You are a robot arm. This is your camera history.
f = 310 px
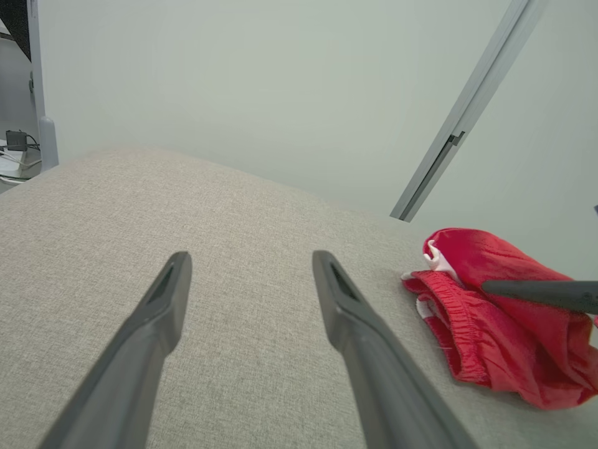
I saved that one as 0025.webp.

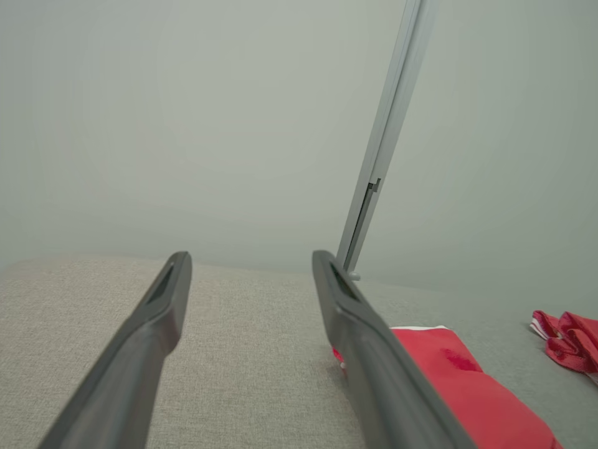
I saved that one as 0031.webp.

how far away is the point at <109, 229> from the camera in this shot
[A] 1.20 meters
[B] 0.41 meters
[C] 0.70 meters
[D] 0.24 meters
C
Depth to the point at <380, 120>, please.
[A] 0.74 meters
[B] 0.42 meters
A
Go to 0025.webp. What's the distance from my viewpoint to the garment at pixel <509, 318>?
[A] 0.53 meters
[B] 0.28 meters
B
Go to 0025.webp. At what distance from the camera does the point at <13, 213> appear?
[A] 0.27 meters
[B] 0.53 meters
A
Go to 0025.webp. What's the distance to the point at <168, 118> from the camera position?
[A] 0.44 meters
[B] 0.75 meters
B
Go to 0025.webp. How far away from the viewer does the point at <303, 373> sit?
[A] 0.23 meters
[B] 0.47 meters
A
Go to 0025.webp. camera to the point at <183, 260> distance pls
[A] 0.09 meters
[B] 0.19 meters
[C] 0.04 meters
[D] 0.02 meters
A
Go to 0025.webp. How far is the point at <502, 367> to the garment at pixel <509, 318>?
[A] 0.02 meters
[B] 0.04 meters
B
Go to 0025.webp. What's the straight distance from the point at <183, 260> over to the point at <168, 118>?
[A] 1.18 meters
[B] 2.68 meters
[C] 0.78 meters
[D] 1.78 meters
C
